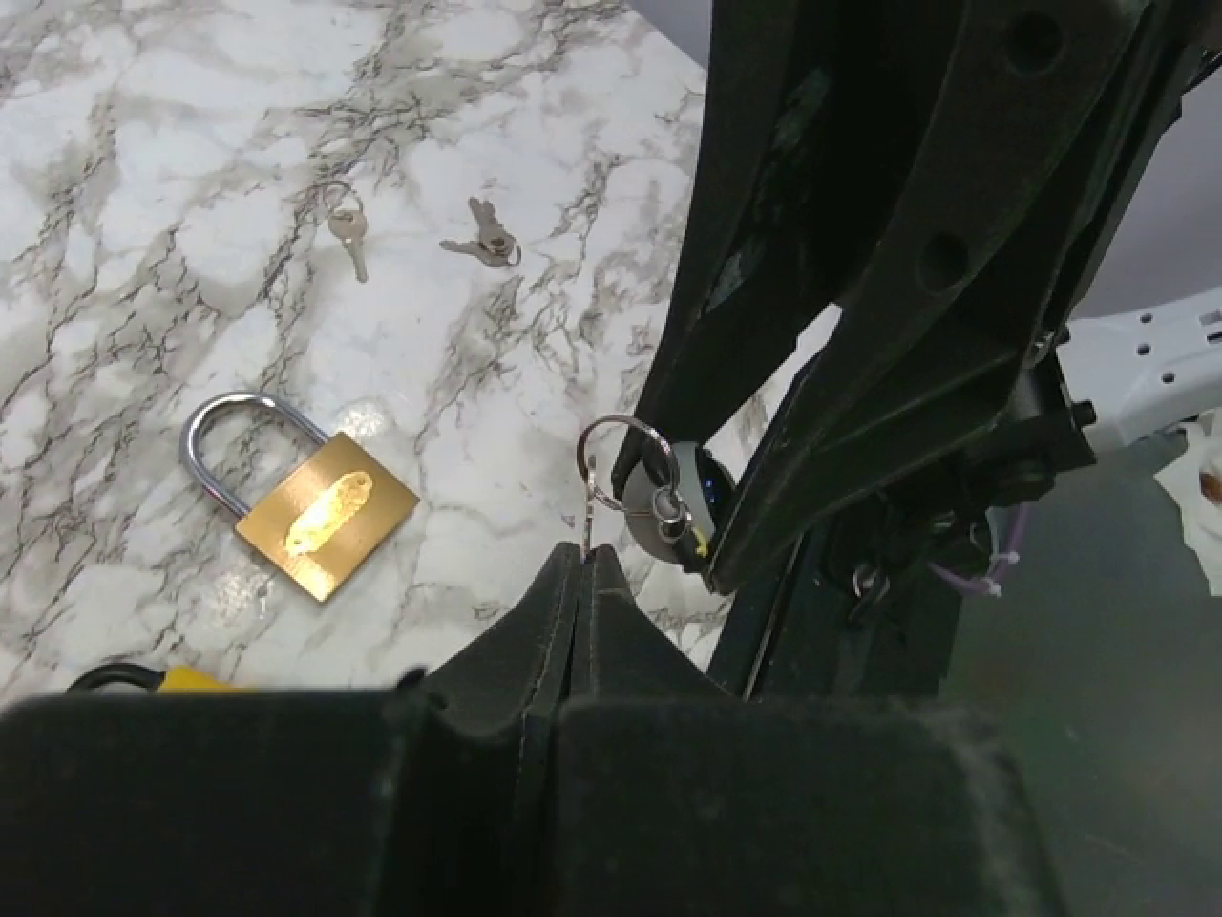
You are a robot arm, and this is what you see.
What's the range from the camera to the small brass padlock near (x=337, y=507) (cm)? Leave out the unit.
33.8
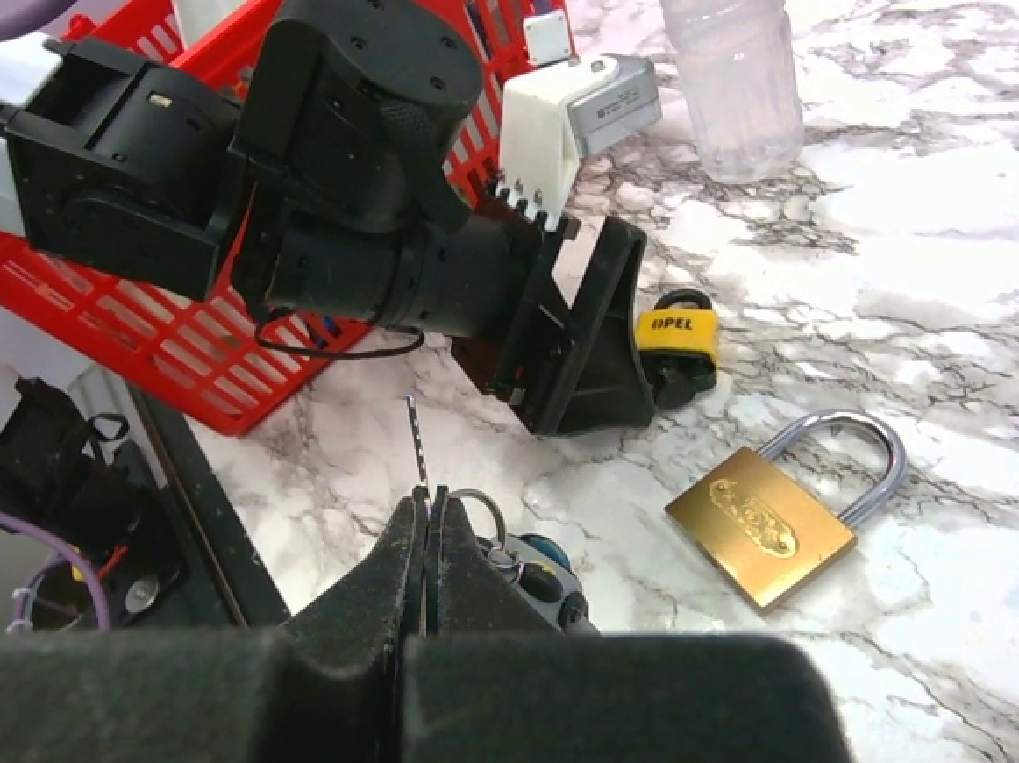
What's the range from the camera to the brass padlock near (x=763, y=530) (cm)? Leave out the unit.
30.0
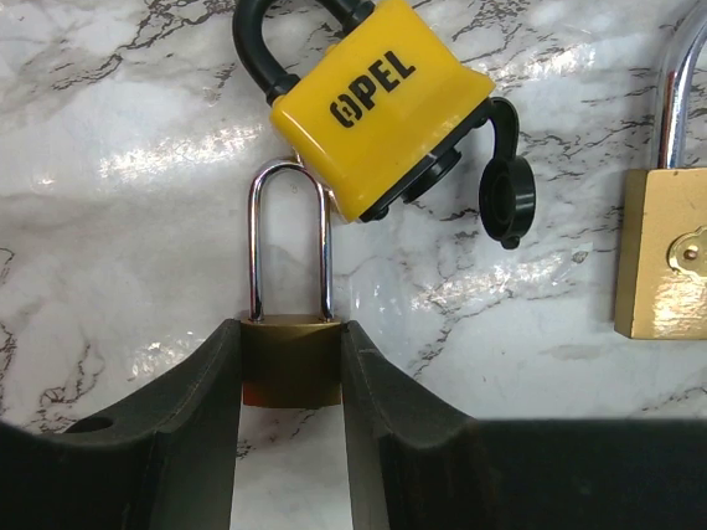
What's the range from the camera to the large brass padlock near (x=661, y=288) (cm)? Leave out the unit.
13.9
